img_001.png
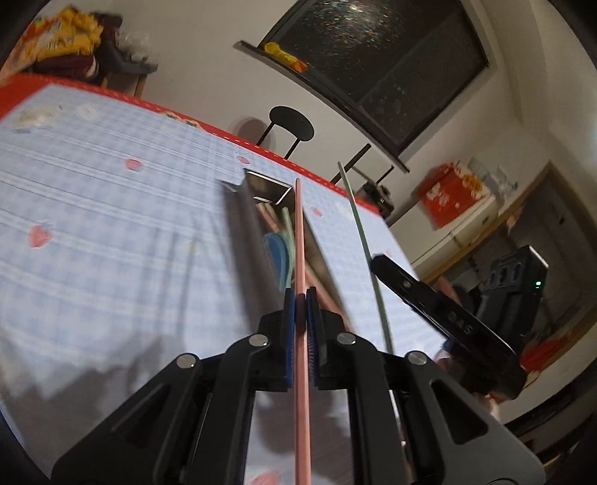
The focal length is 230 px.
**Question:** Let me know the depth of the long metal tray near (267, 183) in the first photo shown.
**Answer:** 35.7 cm

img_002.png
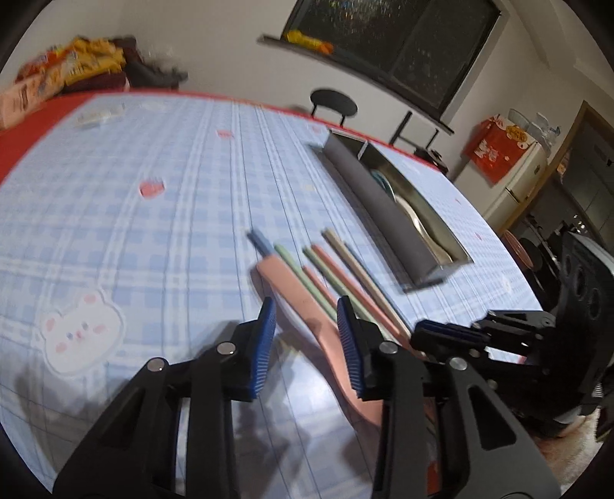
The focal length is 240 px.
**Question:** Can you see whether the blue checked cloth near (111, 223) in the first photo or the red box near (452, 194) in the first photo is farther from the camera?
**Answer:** the red box

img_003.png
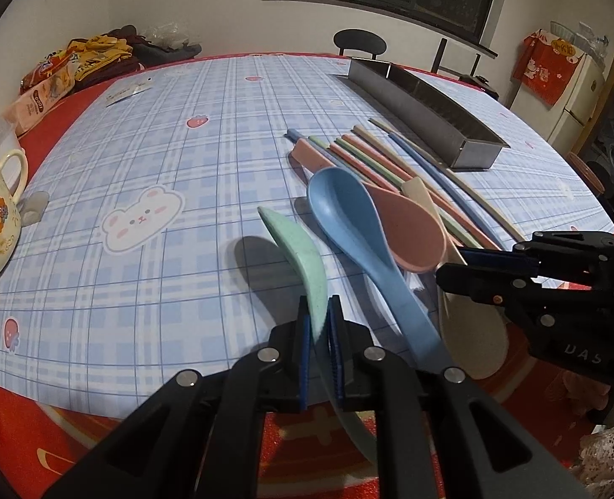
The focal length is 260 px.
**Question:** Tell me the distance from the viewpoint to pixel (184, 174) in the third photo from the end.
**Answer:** 29.2 cm

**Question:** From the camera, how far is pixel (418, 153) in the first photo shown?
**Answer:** 162.6 cm

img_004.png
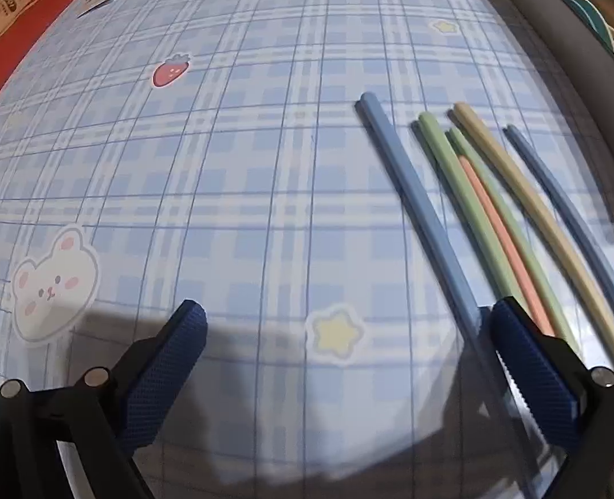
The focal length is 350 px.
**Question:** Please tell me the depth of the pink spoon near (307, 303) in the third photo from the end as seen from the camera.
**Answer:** 14.3 cm

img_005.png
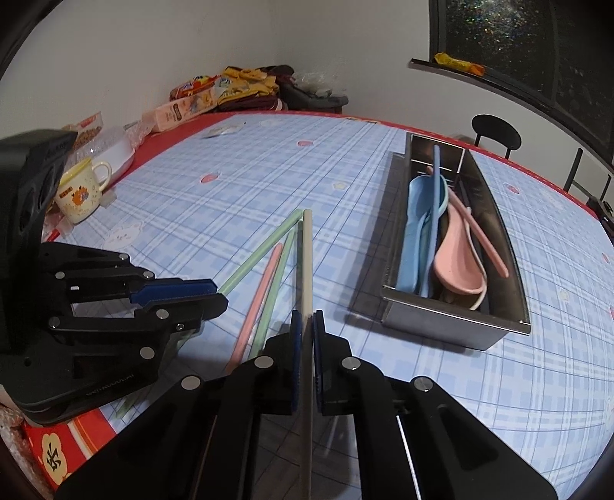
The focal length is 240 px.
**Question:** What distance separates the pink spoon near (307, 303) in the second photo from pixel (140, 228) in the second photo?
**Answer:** 13.8 cm

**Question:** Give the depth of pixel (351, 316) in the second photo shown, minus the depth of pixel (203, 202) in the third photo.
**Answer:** -6.8 cm

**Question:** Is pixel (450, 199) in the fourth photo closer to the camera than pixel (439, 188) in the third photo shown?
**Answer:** yes

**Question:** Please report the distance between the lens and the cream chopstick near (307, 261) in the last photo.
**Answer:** 16.9 cm

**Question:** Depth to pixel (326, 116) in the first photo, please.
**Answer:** 122.3 cm

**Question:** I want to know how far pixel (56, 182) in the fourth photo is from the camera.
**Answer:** 16.3 cm

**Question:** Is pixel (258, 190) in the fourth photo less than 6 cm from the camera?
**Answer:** no

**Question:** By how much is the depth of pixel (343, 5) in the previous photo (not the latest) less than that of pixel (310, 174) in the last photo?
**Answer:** 8.2 cm

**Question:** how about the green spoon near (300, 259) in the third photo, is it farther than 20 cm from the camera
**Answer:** no

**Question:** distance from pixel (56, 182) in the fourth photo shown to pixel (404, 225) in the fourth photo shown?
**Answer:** 18.6 cm

